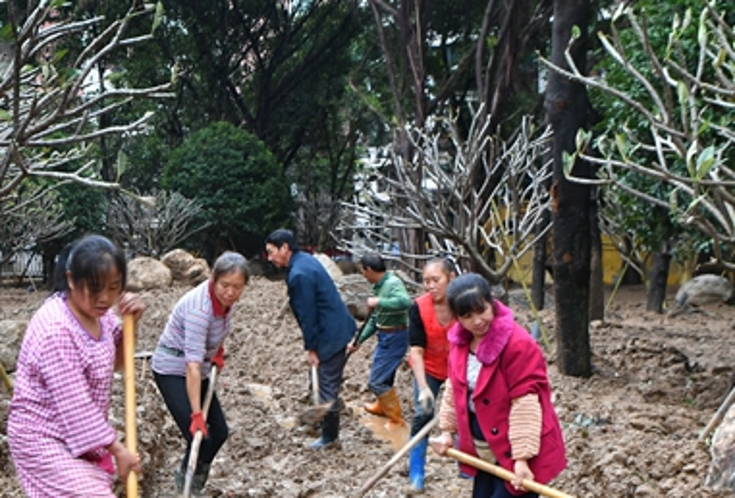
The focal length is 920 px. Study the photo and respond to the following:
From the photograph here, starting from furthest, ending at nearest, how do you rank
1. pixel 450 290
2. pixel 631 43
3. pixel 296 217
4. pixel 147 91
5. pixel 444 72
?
pixel 296 217, pixel 444 72, pixel 631 43, pixel 147 91, pixel 450 290

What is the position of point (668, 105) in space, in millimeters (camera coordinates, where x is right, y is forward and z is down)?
(1832, 5823, -870)

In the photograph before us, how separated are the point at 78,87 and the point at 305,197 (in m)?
21.2

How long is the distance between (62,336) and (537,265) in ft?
42.1

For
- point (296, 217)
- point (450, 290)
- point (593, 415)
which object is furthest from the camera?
point (296, 217)

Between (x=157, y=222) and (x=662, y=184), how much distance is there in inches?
577

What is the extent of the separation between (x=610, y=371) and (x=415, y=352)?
414 cm

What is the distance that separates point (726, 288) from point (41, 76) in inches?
618

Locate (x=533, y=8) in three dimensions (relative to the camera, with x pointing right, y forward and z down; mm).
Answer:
(2957, 17064, -4291)

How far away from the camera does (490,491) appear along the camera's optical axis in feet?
13.0

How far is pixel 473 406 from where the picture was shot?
157 inches

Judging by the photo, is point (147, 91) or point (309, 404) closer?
point (147, 91)

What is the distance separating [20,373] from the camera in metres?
3.18

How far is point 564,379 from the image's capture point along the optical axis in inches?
340

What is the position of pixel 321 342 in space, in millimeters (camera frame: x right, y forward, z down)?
(-345, 6764, 696)

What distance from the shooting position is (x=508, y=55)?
590 inches

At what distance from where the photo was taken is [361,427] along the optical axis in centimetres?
779

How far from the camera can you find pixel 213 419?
5271mm

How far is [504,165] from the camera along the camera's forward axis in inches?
550

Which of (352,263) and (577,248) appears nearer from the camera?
(577,248)

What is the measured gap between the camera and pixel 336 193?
26.7m

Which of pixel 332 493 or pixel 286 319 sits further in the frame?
pixel 286 319

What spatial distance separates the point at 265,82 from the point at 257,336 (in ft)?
43.9
